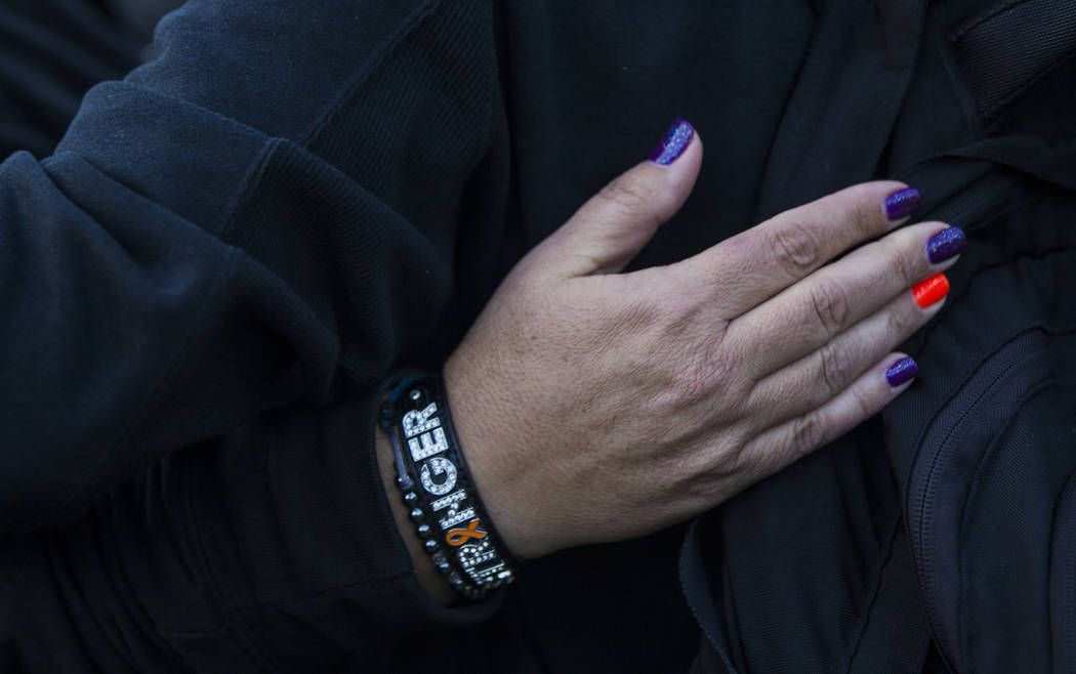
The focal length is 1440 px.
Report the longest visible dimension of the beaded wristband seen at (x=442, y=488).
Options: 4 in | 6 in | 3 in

3 in

